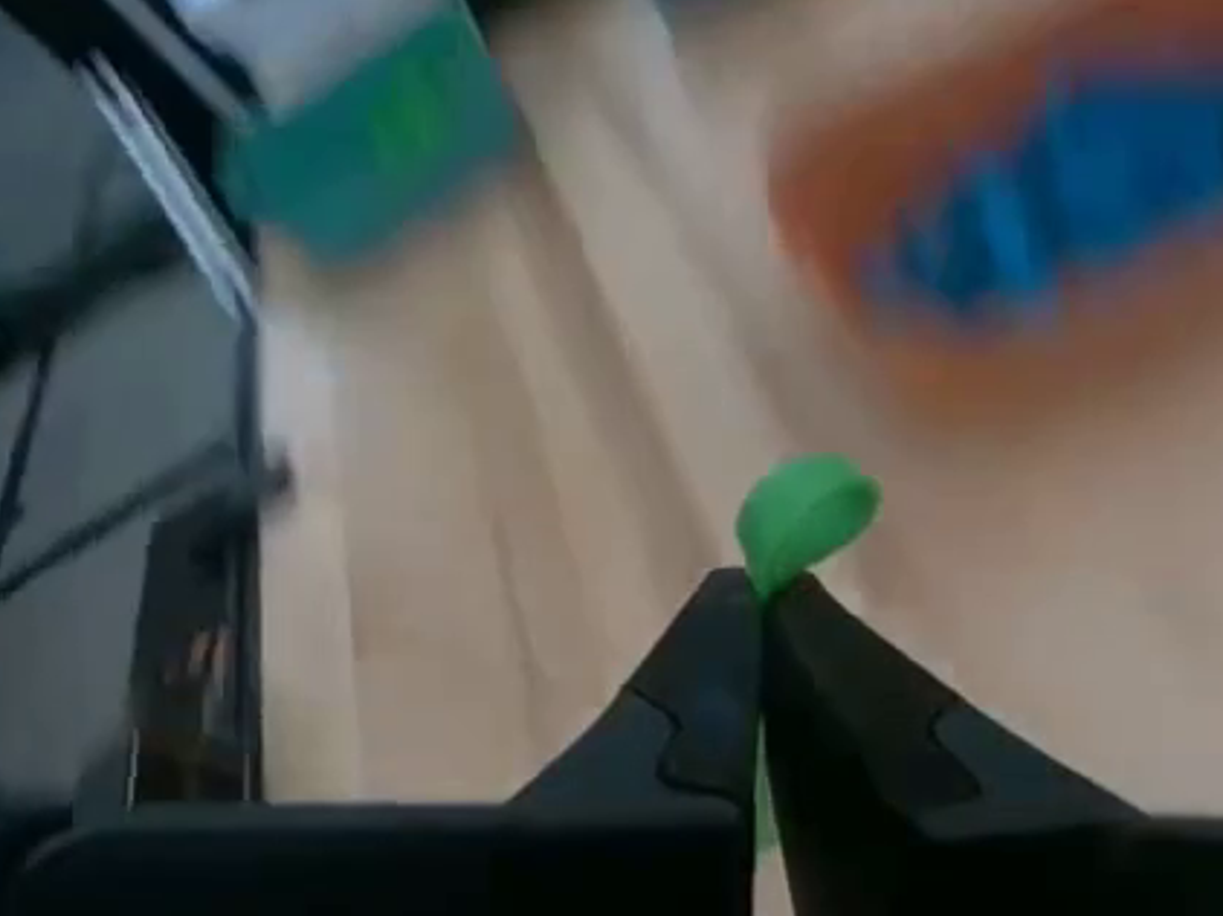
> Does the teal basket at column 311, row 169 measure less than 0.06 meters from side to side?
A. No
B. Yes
A
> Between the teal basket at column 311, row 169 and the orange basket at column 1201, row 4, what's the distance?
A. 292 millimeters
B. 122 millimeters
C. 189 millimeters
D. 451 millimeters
D
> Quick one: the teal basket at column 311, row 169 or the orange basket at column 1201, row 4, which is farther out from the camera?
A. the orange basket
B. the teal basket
B
